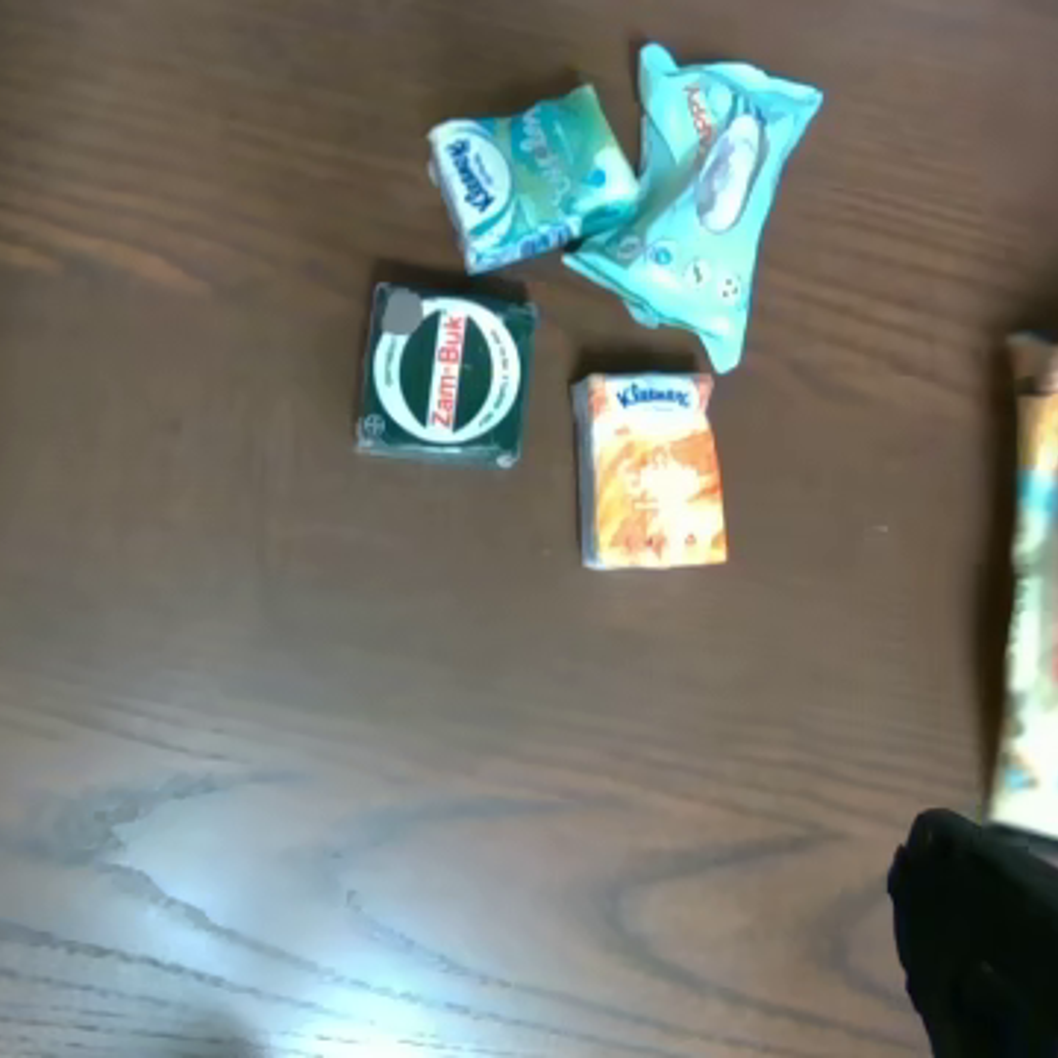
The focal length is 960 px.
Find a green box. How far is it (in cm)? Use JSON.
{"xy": [454, 339], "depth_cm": 36.2}
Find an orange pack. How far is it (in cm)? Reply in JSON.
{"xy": [648, 451], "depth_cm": 35.7}
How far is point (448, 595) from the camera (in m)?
0.38
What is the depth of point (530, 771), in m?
0.38
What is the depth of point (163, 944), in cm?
36.1
